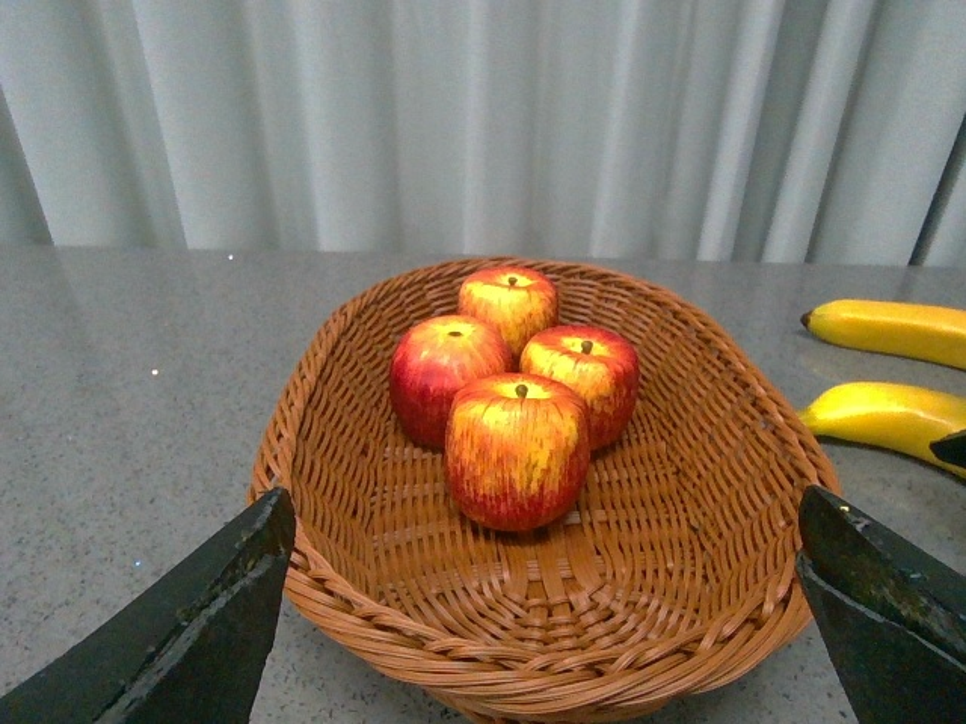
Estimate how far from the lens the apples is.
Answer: About 9.9 inches
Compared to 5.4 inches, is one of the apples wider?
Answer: No
